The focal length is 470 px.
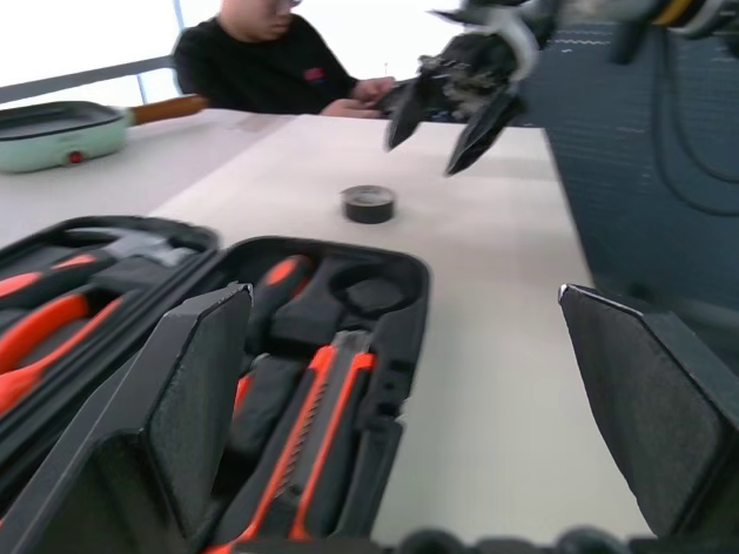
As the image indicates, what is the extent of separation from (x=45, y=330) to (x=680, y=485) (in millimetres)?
285

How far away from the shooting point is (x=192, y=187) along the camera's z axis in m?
0.494

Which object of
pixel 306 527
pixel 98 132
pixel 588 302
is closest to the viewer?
pixel 588 302

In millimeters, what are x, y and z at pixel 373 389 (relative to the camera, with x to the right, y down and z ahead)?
(2, 49, 200)

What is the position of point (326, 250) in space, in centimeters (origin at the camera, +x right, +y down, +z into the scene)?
(-2.9, -1.8, 31.3)

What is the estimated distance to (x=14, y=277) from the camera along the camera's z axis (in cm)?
27.8

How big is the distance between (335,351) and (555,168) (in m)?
0.407

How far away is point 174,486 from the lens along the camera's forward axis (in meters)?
0.064

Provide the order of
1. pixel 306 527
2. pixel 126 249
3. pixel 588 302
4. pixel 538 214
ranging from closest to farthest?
1. pixel 588 302
2. pixel 306 527
3. pixel 126 249
4. pixel 538 214

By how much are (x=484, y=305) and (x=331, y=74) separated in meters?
0.922

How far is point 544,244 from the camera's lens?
370 millimetres

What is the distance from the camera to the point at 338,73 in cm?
108.0

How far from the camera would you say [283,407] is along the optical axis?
0.669ft

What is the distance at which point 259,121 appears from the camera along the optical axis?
30.02 inches

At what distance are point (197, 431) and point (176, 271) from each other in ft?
0.781

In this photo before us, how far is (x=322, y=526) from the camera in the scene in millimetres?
157

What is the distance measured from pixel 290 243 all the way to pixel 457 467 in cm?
18.6

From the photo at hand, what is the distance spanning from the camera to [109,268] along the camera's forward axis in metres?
0.298

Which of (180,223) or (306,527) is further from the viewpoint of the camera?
(180,223)

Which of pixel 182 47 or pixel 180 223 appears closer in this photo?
pixel 180 223

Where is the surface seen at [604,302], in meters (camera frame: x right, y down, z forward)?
(0.043, 0.005, 0.084)

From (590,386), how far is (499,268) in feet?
0.835

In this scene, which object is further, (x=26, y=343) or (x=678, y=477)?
(x=26, y=343)
